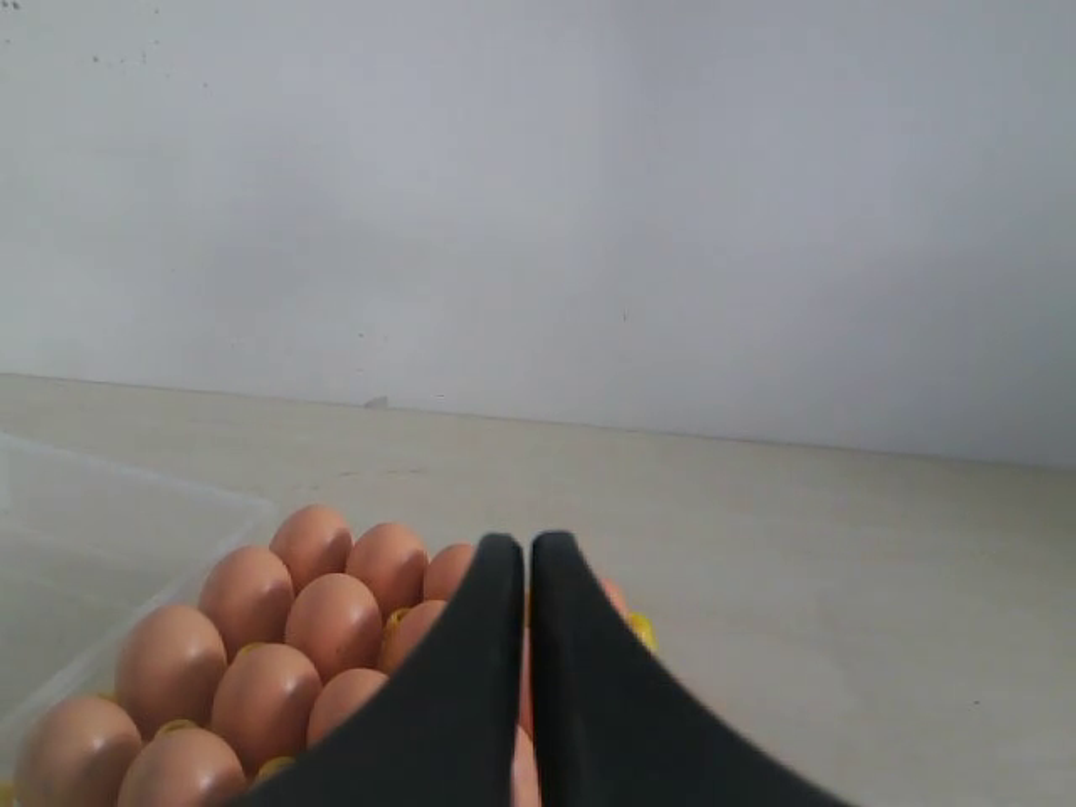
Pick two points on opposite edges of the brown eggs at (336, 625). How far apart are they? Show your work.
Actual span ≈ 4.6 cm
Edge pixels: (301, 590), (374, 663)
Span in pixels = √((374 − 301)² + (663 − 590)²) = 103 px
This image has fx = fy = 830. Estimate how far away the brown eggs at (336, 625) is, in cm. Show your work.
Distance from the camera = focal length × actual span / span in pixels = 830 × 4.6 / 103 = 37.1 cm
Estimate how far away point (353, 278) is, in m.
0.713
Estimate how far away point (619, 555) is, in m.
0.544
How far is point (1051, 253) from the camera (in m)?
0.618
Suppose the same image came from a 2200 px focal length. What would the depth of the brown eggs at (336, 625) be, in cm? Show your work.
Distance from the camera = focal length × actual span / span in pixels = 2200 × 4.6 / 103 = 98.3 cm
